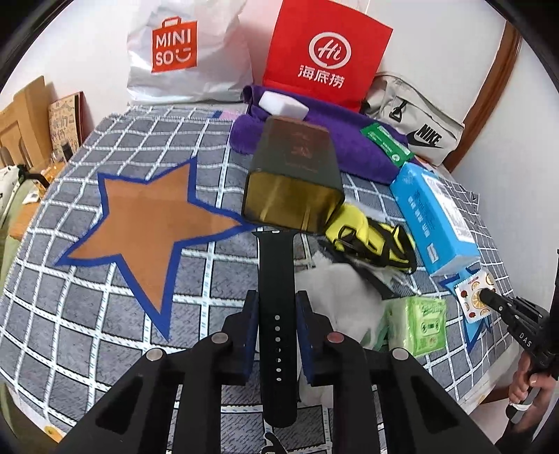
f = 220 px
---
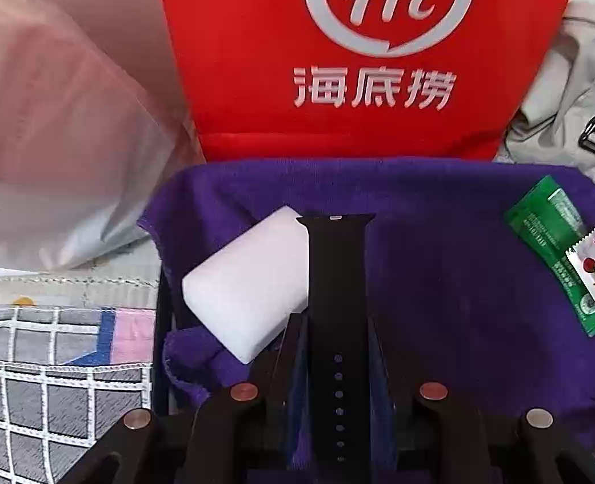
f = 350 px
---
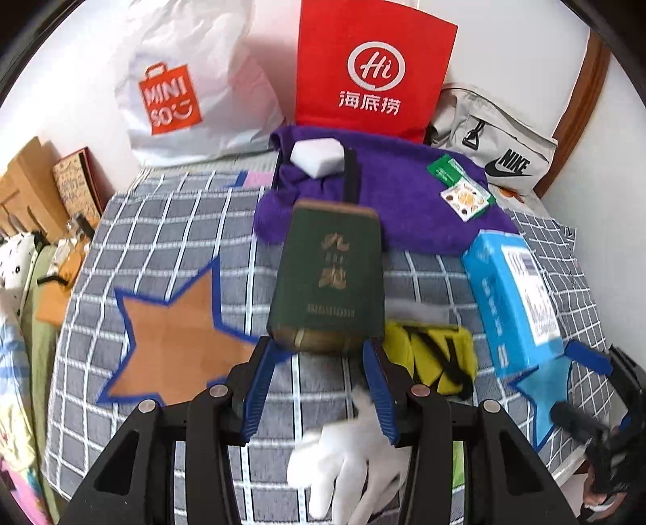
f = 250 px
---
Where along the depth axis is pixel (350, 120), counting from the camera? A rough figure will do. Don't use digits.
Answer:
Thirty-four centimetres.
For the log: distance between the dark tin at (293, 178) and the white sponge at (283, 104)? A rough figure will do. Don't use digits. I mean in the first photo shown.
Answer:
Twenty-two centimetres.
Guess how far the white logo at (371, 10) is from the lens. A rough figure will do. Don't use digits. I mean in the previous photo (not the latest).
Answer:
Fourteen centimetres.
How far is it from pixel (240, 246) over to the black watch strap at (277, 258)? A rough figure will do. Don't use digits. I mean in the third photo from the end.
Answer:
Seven centimetres.
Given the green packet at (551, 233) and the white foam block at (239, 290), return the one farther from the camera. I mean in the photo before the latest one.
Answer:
The green packet.
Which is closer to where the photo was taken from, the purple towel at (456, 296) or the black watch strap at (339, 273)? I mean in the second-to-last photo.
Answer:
The black watch strap.
